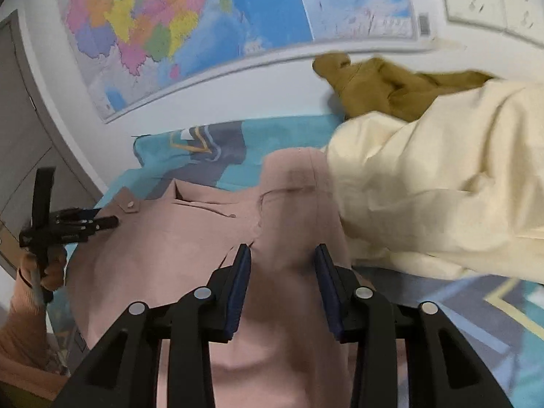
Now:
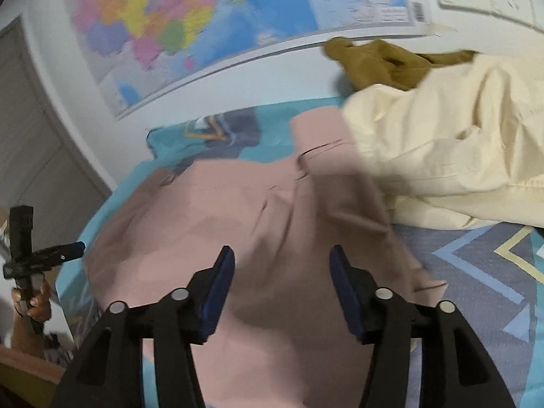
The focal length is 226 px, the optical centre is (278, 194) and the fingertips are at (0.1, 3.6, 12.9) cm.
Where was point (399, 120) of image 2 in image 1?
[395, 158]
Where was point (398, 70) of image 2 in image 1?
[398, 93]
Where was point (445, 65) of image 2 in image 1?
[451, 91]
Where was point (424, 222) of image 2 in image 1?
[411, 269]
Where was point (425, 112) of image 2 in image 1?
[426, 151]
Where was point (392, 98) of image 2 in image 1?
[389, 130]
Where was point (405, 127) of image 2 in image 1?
[402, 167]
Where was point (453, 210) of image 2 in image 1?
[445, 260]
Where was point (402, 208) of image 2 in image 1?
[388, 256]
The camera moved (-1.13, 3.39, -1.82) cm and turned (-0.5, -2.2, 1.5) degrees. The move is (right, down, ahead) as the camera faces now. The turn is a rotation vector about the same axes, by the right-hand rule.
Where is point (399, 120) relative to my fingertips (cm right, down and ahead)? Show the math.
Match in image 1: (395, 158)
Lens distortion: too large to triangulate
Estimated depth ≈ 15.8 cm
Right of the camera ≈ 9.8 cm
Down from the camera ≈ -6.1 cm
Offset = (right, down, depth) - fingertips = (9.8, -6.1, 15.8) - (0.1, 3.6, 12.9) = (9.7, -9.7, 2.9) cm
Is that point where the fingertips would close? no
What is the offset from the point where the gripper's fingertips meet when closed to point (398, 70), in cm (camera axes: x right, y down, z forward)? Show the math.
Match in image 1: (398, 93)
Lens distortion: too large to triangulate
Estimated depth ≈ 19.2 cm
Right of the camera ≈ 13.0 cm
Down from the camera ≈ -13.6 cm
Offset = (right, down, depth) - fingertips = (13.0, -13.6, 19.2) - (0.1, 3.6, 12.9) = (12.9, -17.2, 6.3) cm
Is that point where the fingertips would close? no
